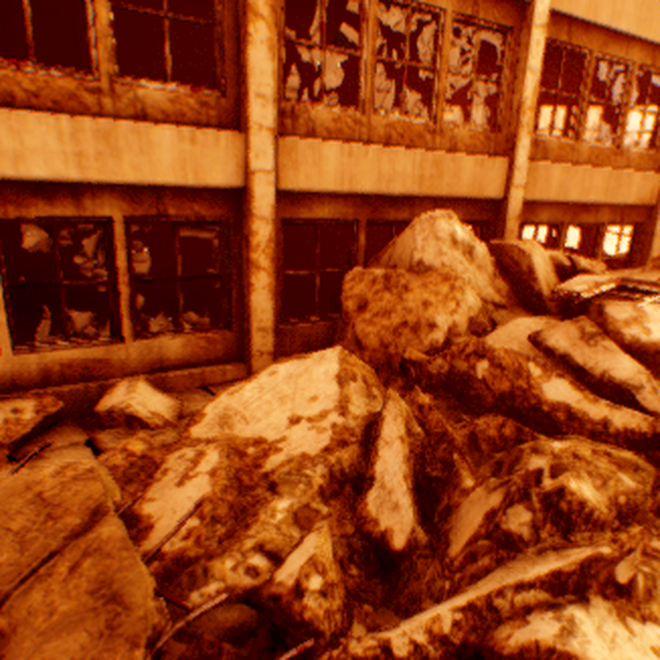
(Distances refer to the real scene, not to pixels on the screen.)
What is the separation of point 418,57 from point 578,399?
15.3m

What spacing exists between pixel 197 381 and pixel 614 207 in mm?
9693

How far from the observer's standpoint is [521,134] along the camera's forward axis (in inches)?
453

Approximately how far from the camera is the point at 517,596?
3665mm

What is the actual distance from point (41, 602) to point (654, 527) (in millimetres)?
4717

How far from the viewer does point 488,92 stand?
24056mm

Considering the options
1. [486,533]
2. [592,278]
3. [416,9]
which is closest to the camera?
[486,533]

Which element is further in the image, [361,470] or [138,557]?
[361,470]

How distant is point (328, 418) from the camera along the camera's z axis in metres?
6.25

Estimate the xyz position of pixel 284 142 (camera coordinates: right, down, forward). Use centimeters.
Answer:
(-54, -241, 927)

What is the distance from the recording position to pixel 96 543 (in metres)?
3.83

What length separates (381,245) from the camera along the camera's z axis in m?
20.2

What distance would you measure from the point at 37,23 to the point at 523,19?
30.9 ft

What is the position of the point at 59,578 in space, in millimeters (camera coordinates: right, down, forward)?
(-1511, 1422, 3688)

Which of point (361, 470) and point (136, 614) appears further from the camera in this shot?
point (361, 470)

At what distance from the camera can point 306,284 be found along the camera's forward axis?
15.8m

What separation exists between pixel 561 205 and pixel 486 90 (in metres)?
12.6

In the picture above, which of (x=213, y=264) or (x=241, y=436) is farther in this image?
(x=213, y=264)

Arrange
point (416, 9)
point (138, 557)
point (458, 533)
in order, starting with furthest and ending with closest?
point (416, 9) → point (458, 533) → point (138, 557)

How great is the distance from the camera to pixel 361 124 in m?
9.99

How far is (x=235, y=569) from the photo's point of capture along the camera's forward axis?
15.5 ft

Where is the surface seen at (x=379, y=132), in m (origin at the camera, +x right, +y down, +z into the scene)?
(0.81, -2.85, 10.18)

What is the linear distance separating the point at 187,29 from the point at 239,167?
8469mm
